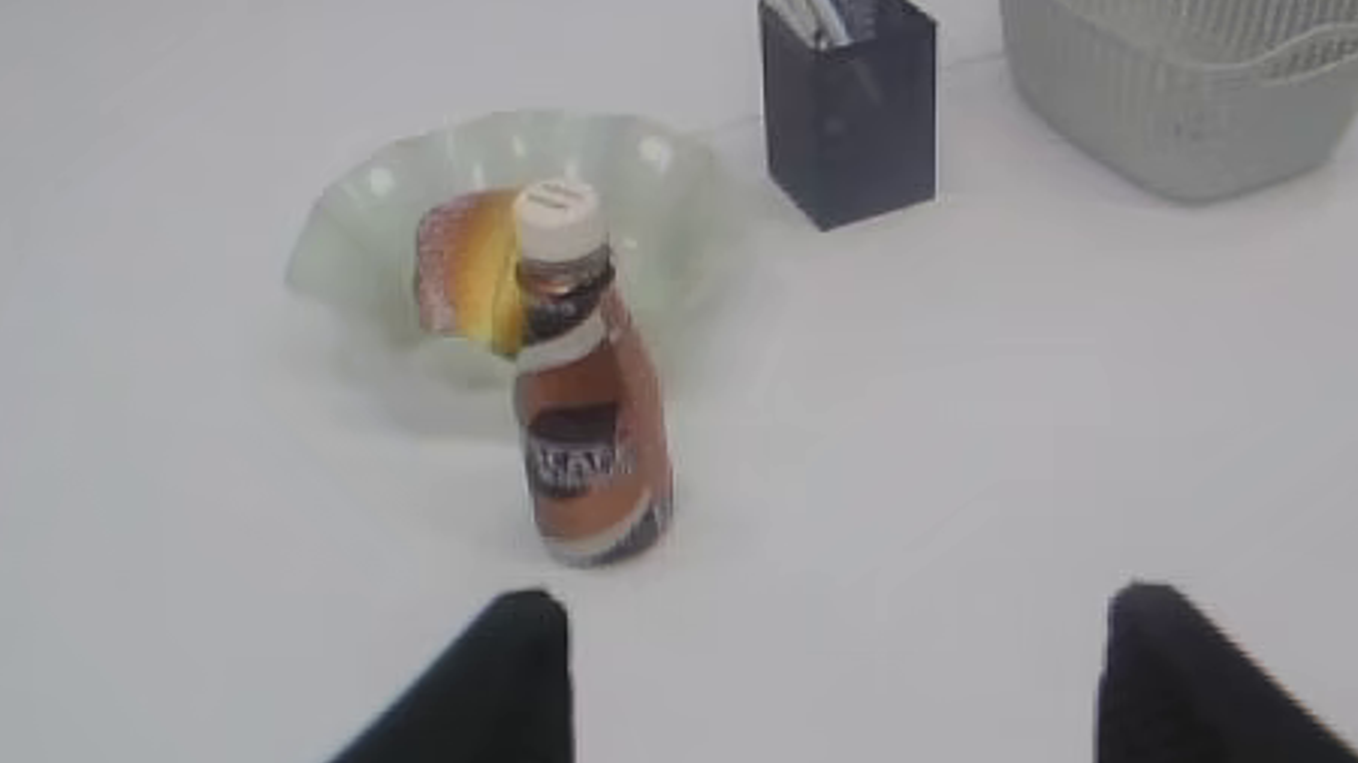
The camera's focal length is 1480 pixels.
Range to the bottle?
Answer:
0.546 m
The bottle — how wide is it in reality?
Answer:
0.050 m
